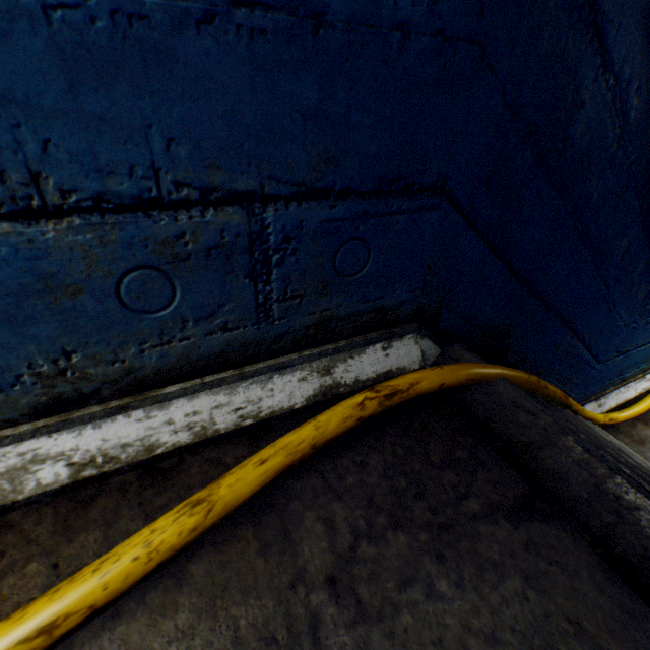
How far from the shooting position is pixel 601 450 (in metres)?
1.12

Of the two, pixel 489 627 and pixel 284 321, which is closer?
pixel 489 627

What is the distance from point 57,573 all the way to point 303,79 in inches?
43.3

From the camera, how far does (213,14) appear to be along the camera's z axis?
1.72 ft

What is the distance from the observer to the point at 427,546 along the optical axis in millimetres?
724

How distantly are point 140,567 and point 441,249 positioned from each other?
1.07 meters

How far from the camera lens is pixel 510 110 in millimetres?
853

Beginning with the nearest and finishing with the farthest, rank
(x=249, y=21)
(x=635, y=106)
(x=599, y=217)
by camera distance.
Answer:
(x=249, y=21) < (x=635, y=106) < (x=599, y=217)

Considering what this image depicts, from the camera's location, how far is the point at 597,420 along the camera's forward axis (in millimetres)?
2293

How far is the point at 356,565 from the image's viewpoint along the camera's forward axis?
69 cm

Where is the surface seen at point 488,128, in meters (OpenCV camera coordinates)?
(0.43, -0.52, 0.85)

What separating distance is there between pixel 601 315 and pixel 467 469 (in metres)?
1.56

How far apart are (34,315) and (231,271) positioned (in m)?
0.39

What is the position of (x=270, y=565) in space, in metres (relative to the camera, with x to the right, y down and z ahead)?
(-0.11, 0.51, 0.69)

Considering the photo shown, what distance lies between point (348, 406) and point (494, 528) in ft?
1.44

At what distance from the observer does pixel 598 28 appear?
2.74 ft

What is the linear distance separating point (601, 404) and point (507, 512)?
2.60 meters

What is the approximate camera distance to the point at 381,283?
990mm

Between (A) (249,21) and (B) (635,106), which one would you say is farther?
(B) (635,106)

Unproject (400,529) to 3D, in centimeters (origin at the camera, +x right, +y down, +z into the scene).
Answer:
(18, 47, 75)

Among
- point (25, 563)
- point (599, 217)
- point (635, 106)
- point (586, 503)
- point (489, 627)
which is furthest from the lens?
point (599, 217)

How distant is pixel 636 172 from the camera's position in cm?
123
